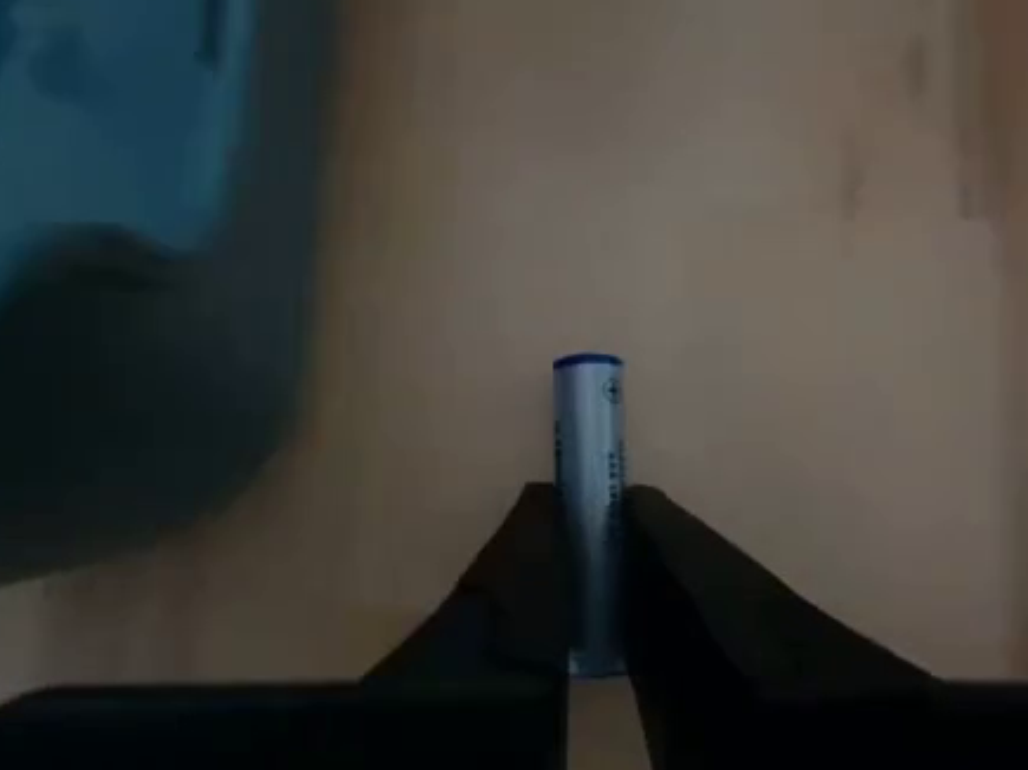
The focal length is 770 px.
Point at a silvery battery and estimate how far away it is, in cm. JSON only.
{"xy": [587, 372], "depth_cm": 8.9}
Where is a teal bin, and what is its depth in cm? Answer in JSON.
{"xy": [38, 114], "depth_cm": 10.6}
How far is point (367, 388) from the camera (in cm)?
9.3
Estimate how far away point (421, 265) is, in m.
0.096
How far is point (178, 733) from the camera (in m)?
0.035
